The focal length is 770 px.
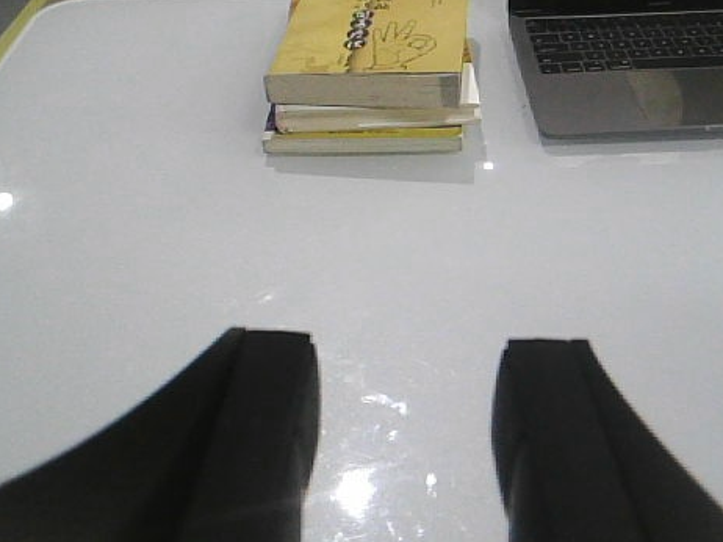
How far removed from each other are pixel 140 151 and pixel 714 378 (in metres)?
0.441

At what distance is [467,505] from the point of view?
37.6cm

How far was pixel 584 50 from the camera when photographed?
66.7 cm

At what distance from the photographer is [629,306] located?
45.9cm

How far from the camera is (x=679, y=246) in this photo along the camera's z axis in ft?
1.618

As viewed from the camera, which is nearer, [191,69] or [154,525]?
[154,525]

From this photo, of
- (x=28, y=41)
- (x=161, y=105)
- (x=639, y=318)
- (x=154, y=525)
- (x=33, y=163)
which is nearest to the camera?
(x=154, y=525)

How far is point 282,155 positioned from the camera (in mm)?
595

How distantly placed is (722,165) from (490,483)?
319 millimetres

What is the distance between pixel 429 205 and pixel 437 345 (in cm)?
12.9

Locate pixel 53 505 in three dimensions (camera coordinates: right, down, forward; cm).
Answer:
(-2.8, 2.1, 7.4)

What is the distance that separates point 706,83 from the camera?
61.5cm

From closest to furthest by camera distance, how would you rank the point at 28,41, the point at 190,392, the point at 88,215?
the point at 190,392
the point at 88,215
the point at 28,41

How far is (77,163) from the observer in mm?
602

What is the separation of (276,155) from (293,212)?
0.236 ft

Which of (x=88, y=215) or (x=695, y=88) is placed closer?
(x=88, y=215)

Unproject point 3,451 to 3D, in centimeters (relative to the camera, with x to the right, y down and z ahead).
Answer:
(-18.3, 9.2, 41.9)

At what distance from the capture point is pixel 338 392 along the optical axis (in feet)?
1.407

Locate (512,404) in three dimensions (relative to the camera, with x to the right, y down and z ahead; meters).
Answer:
(0.020, 0.017, 0.100)

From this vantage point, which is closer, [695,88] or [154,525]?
[154,525]

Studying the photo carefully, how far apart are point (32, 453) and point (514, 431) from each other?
37.8 cm

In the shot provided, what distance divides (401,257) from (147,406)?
41.3 centimetres

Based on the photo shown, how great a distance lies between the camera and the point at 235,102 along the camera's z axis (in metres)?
0.656
